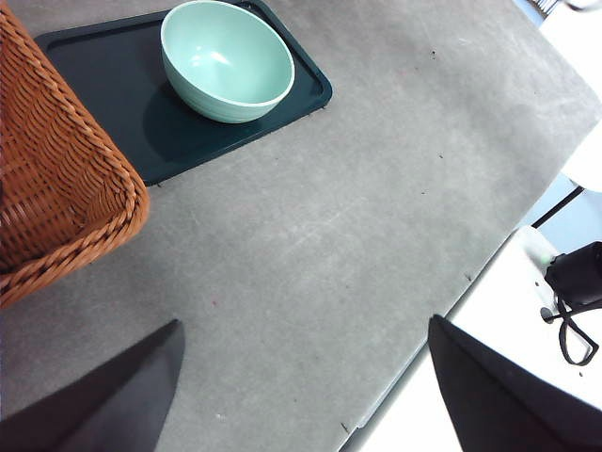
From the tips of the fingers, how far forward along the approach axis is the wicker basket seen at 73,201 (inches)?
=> ~7.6 in
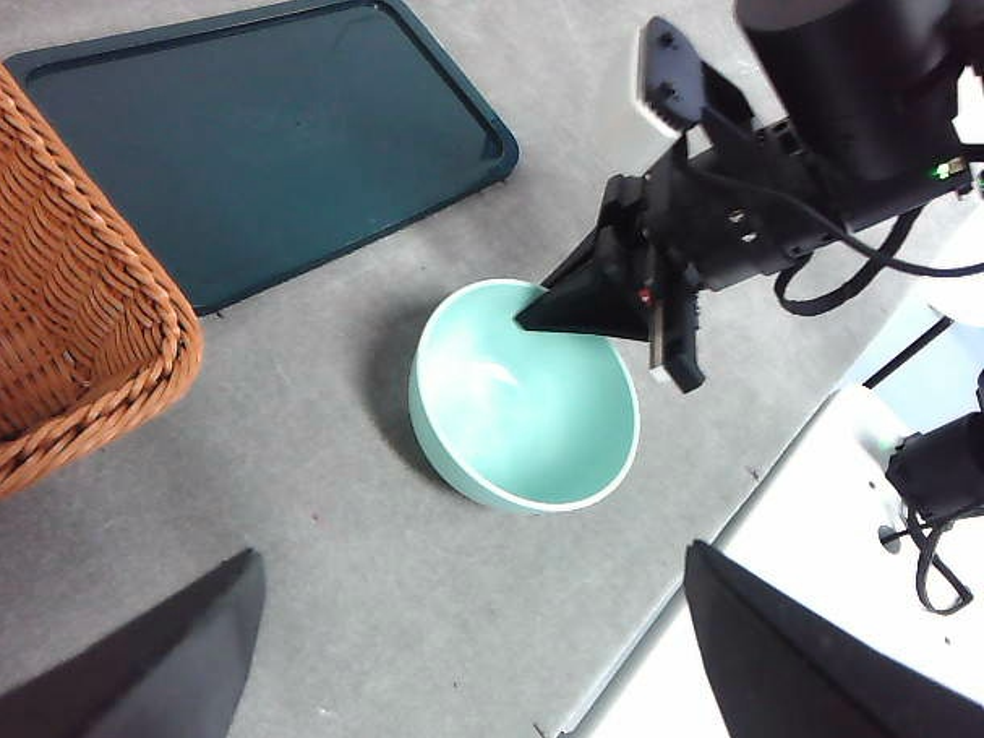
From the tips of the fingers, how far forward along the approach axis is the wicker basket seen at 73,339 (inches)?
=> ~7.6 in
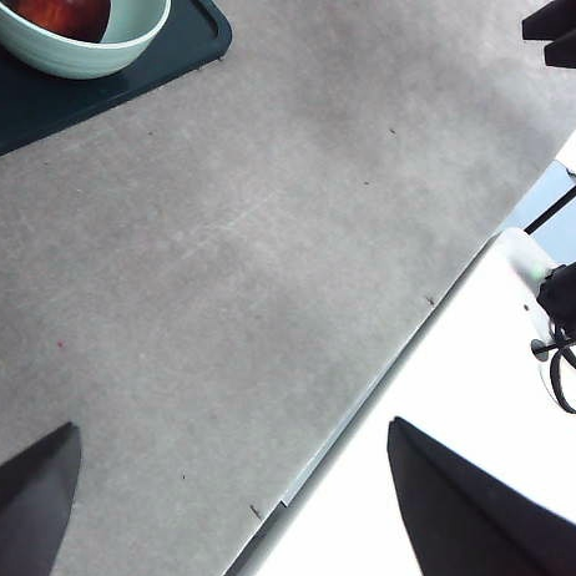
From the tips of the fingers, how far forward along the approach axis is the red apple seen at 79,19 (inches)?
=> ~10.6 in
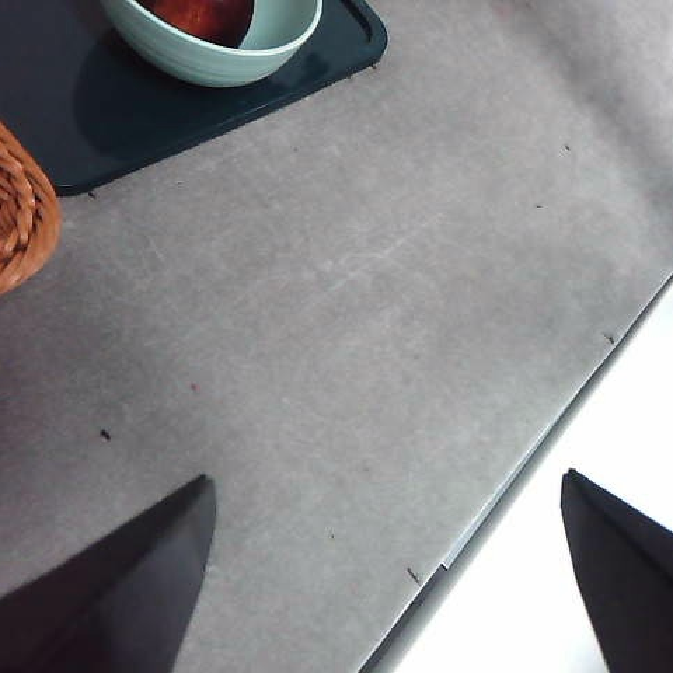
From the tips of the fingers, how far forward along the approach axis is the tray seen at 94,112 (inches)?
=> ~9.7 in
